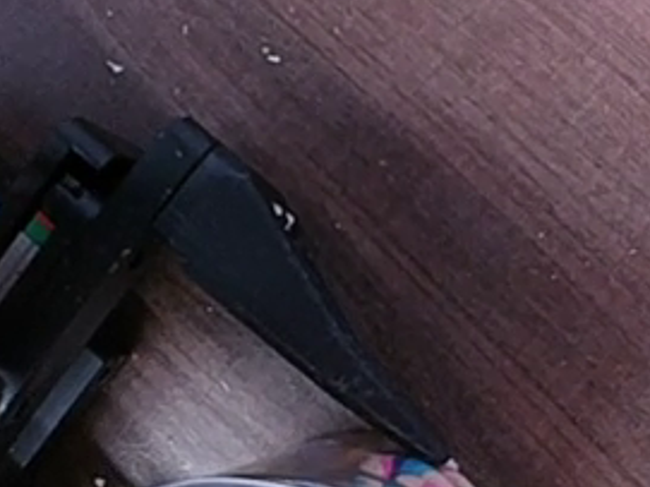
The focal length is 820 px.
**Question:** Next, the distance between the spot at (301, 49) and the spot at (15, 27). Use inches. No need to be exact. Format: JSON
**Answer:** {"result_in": 4}

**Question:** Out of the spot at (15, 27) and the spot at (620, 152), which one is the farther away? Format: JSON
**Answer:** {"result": "spot at (15, 27)"}

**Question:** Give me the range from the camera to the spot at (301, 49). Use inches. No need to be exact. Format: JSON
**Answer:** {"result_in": 9}

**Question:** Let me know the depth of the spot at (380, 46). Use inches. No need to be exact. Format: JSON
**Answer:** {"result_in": 8}

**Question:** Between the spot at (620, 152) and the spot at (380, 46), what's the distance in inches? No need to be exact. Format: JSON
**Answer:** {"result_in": 3}

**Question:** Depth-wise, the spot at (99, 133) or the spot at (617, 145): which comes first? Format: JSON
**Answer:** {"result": "spot at (99, 133)"}

